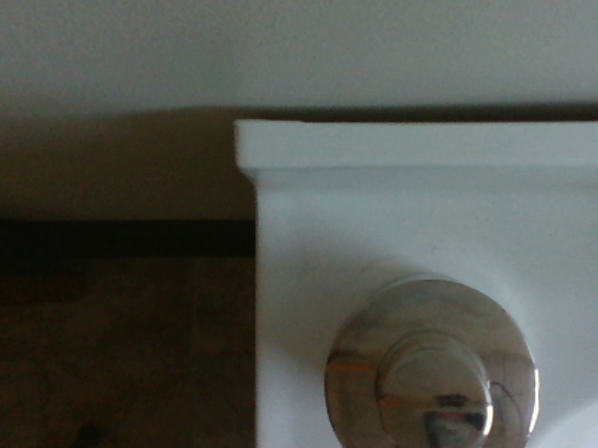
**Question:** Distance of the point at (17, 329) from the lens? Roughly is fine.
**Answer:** 52 in

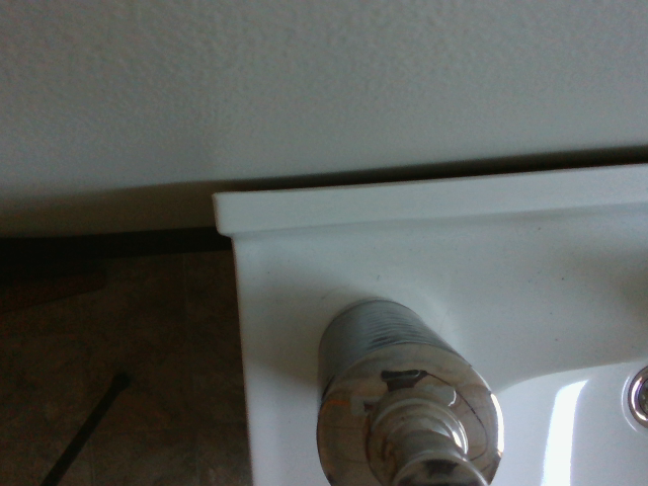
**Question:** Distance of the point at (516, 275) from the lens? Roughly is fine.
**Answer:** 14 in

